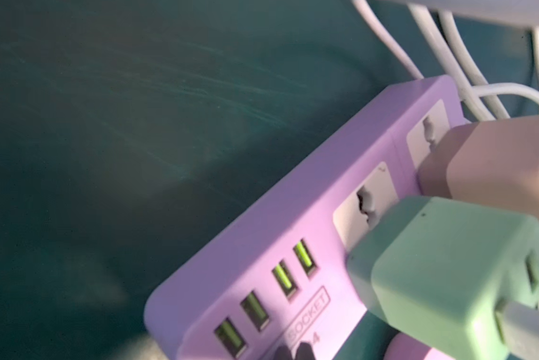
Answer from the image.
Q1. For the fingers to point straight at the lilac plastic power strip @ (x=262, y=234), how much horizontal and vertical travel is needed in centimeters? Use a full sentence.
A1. In the plane normal to the approach direction, the tool must move to align with the lilac plastic power strip @ (x=262, y=234) by 1.0 centimeters left and 2.4 centimeters up.

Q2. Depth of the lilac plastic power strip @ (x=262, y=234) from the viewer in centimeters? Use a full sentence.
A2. The camera is separated from the lilac plastic power strip @ (x=262, y=234) by 10.2 centimeters.

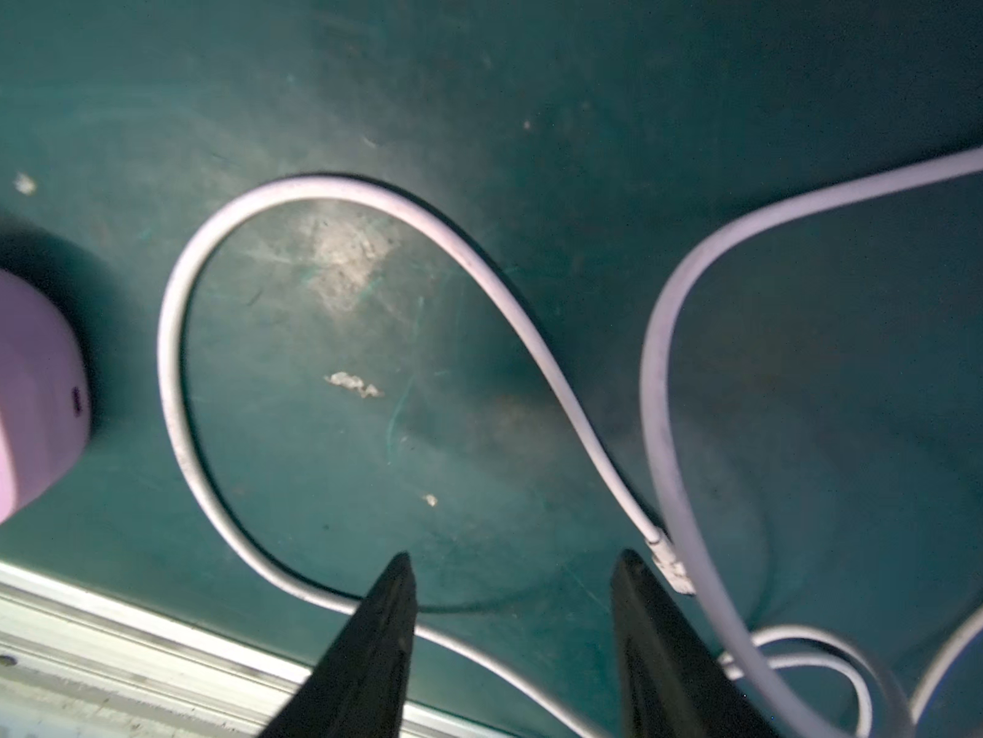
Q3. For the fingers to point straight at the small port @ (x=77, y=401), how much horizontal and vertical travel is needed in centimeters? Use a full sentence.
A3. In the plane normal to the approach direction, the tool must move to align with the small port @ (x=77, y=401) by 11.4 centimeters left and 2.9 centimeters up.

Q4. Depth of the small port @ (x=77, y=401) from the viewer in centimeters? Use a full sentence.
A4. The camera is separated from the small port @ (x=77, y=401) by 10.5 centimeters.

